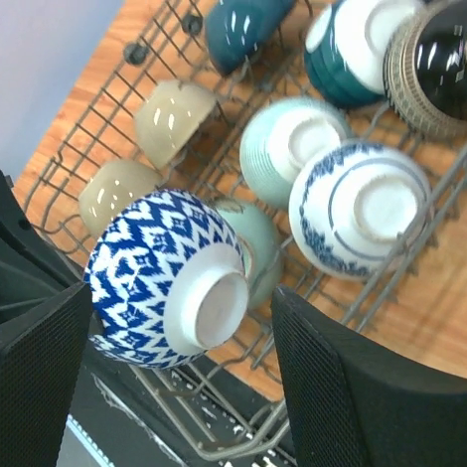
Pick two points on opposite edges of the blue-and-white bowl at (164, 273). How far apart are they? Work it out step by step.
Actual size ≈ 10.2 cm
Edge pixels: (157, 191), (174, 365)
Size in the image = √((174 - 157)² + (365 - 191)²) = 175 px
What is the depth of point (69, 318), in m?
0.123
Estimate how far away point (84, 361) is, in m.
0.525
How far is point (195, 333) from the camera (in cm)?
23.1
